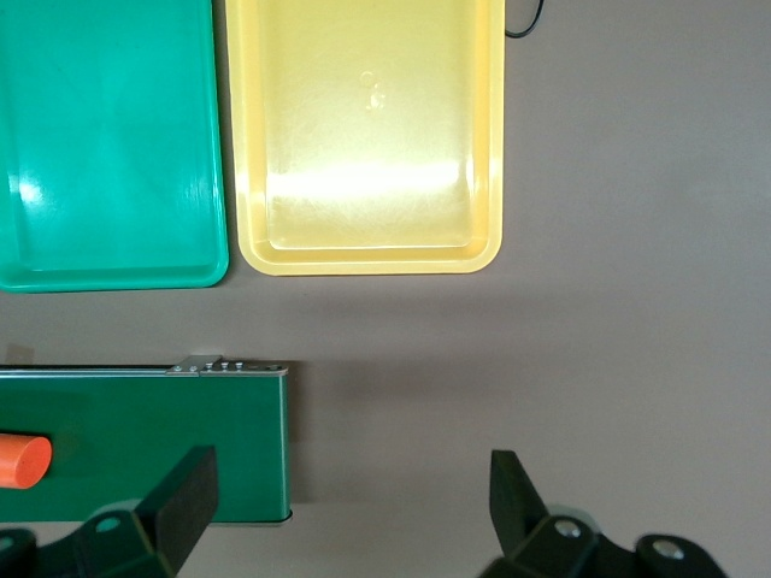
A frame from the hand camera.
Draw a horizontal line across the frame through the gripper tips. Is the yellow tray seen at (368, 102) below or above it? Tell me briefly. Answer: In the frame, the yellow tray seen at (368, 102) is above the gripper tips.
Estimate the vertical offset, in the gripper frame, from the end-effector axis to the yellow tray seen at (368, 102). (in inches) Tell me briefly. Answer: 8.4 in up.
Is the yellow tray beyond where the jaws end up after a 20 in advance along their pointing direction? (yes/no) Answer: no
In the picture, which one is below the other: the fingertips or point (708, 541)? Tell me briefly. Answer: In the picture, point (708, 541) is below the fingertips.
